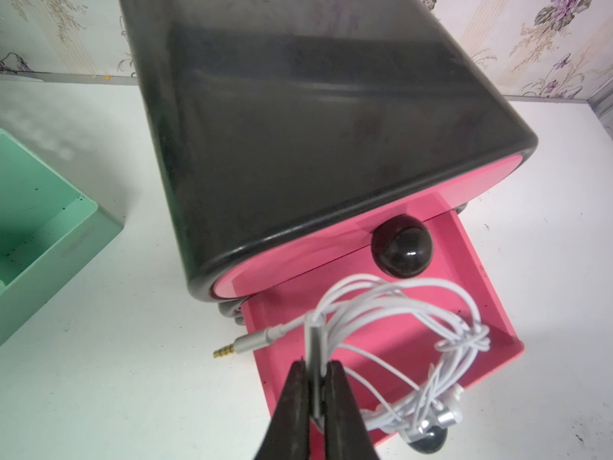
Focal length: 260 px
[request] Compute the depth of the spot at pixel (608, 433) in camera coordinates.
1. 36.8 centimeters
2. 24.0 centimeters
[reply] 2
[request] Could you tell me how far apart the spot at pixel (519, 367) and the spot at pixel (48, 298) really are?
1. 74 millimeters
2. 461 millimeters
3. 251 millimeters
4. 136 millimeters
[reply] 2
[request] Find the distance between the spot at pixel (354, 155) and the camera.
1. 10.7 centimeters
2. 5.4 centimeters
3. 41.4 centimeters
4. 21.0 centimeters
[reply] 1
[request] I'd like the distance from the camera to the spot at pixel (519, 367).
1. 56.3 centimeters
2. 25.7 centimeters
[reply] 2
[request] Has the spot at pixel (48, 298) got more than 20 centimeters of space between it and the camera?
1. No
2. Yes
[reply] 2
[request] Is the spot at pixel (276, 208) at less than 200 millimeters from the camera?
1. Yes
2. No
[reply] 1
